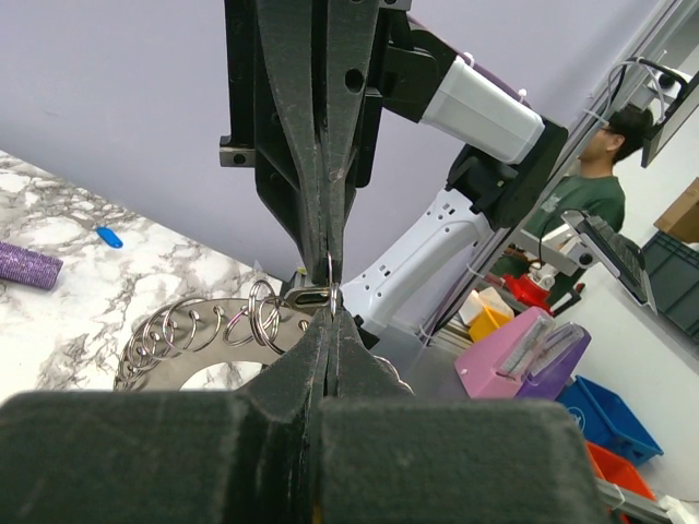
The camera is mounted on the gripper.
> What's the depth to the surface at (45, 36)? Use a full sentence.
The photo places the surface at (45, 36) at a depth of 646 mm.
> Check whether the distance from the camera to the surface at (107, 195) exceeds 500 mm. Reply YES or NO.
YES.
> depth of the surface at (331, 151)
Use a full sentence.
From where the picture was taken, the surface at (331, 151) is about 167 mm away.
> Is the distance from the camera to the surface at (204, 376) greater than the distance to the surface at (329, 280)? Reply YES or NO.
YES.
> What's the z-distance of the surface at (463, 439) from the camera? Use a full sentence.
Measured from the camera, the surface at (463, 439) is 32 mm away.
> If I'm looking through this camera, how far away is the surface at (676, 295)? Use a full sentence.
The camera depth at the surface at (676, 295) is 2164 mm.
